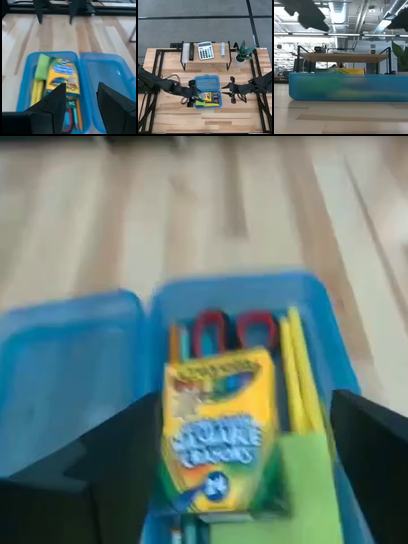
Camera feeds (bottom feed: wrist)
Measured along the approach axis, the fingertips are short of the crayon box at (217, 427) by 9 cm.
